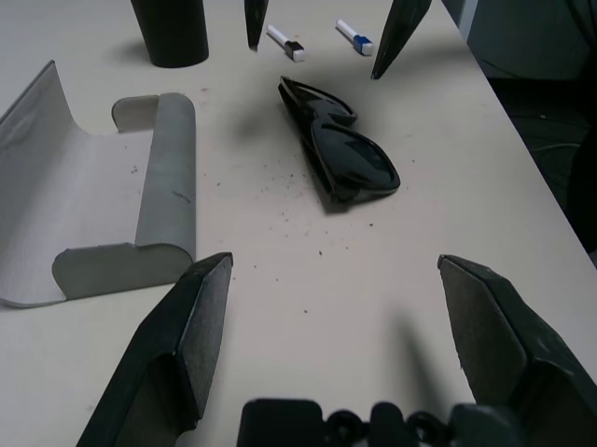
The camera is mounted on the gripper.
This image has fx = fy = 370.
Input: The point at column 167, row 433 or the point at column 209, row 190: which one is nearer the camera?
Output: Should be the point at column 167, row 433.
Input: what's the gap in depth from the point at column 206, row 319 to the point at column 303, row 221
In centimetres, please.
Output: 9.6 cm.
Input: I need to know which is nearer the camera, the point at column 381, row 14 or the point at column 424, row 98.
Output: The nearer one is the point at column 424, row 98.
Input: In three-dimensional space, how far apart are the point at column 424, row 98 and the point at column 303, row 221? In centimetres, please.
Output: Somewhere around 17.7 cm.
